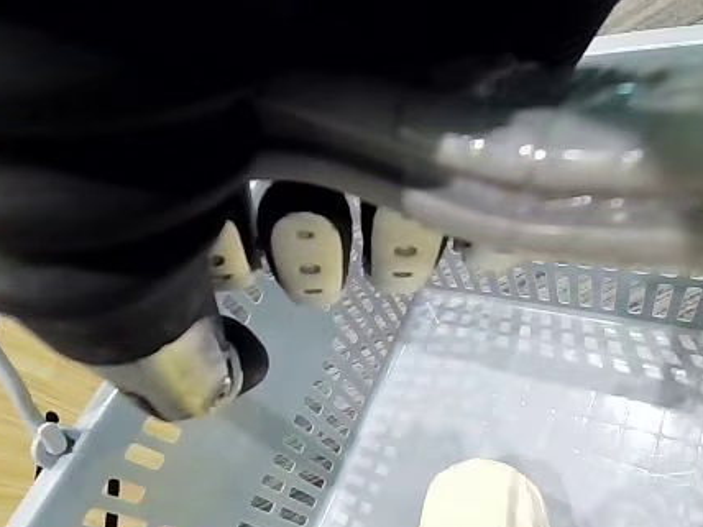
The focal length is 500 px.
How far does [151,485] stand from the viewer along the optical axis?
0.210 meters

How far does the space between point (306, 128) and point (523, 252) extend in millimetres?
36

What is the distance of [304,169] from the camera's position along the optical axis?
0.081m

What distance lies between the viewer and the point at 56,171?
6.1cm

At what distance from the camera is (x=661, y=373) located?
283 millimetres

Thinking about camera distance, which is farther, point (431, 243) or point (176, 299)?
point (431, 243)

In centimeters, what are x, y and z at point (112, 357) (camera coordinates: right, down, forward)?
(-3.6, 1.4, 7.2)

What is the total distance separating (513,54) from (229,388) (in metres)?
0.073

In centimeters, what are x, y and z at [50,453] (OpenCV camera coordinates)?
(-11.7, 7.4, 17.7)

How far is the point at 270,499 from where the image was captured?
0.910 ft

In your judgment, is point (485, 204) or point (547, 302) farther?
point (547, 302)

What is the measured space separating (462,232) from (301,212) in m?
0.037

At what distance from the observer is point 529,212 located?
0.219 ft

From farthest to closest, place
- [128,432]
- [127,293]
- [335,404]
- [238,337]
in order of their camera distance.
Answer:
[335,404], [128,432], [238,337], [127,293]

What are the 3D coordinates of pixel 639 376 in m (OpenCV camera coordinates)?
(0.159, 0.064, 0.283)

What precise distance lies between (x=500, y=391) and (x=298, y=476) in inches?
5.27

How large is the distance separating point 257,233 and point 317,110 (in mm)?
39

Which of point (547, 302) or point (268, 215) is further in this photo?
point (547, 302)

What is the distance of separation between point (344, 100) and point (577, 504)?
0.239 m

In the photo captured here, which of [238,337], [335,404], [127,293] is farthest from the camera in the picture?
[335,404]

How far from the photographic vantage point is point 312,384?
31.0cm

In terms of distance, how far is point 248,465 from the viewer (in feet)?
0.886

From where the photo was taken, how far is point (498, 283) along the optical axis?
1.193 ft
